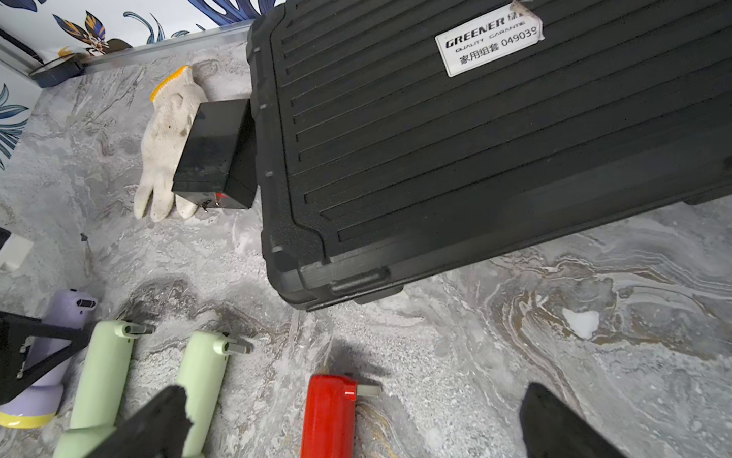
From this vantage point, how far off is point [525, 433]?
Roughly 0.102m
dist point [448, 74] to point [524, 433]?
Roughly 0.211m
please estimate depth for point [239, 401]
Roughly 0.300m
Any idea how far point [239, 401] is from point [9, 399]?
Roughly 0.207m
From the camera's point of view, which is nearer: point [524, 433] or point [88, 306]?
Point [524, 433]
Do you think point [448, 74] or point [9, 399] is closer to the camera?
Point [448, 74]
